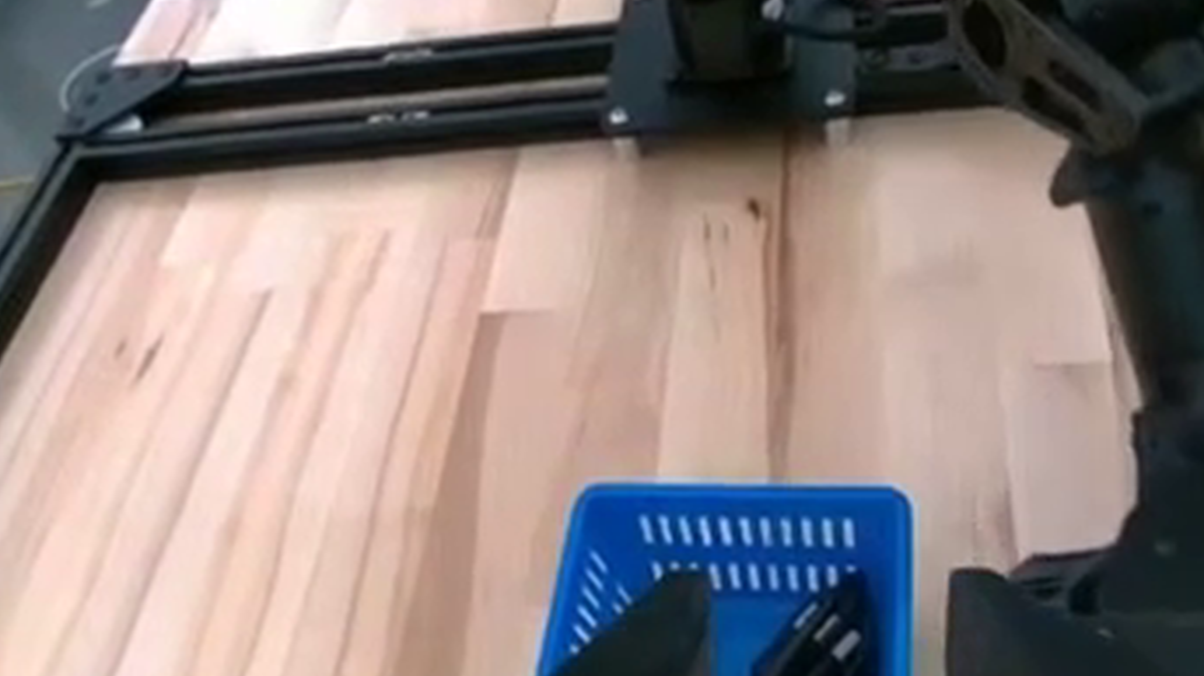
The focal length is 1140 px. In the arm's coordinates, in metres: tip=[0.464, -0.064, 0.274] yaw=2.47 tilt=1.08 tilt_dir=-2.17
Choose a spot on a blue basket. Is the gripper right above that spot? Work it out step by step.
Blue basket: at (743, 548)
Spot straight below the gripper: below the picture
Error right in the picture ≈ -0.039 m
Error up in the picture ≈ 0.175 m
Picture right, in the arm's axes = (cos(yaw), sin(yaw)) = (cos(2.47), sin(2.47)) = (-0.783, 0.622)
Picture up, in the arm's axes = (-sin(yaw), cos(yaw)) = (-0.622, -0.783)
Move = error right × picture right + error up × picture up = -0.039 × (-0.783, 0.622) + 0.175 × (-0.622, -0.783) = (-0.078, -0.161) m
New position = tip + move = (0.464, -0.064) + (-0.078, -0.161) = (0.386, -0.225) m
Length of the move = √((-0.078)² + (-0.161)²) = 0.179 m
Lined up (within 0.02 m)? 0.179 ≥ 0.02, so no
